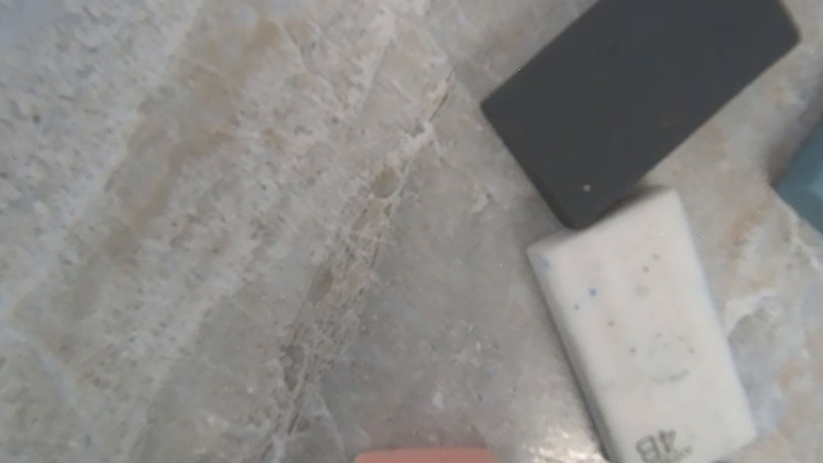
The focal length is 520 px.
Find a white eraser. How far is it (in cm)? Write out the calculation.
Location: (620, 275)
Edge pixels: (576, 372), (717, 316)
Size in the image = sqrt((717 - 576)^2 + (372 - 316)^2) = 152 px
Real size: about 2.5 cm
Depth = focal length * real size / size in the image = 520 * 2.5 / 152 = 8.6 cm
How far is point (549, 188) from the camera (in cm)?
8.1
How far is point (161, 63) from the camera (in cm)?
8.2
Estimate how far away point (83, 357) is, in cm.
8.8
